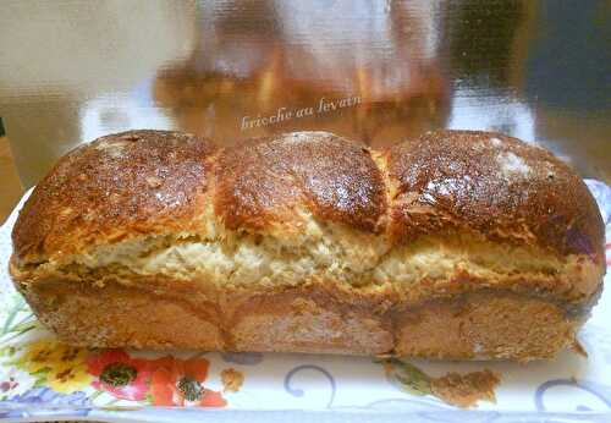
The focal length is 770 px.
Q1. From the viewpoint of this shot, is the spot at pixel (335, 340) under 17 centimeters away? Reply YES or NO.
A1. NO

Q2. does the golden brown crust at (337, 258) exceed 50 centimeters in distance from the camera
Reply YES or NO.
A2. NO

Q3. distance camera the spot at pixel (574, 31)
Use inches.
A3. 18.2 inches

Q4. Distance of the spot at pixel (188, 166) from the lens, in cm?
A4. 36.5 centimeters

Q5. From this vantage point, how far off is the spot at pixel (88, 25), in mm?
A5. 466 millimeters

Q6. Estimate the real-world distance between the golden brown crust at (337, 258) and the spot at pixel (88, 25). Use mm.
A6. 234 millimeters

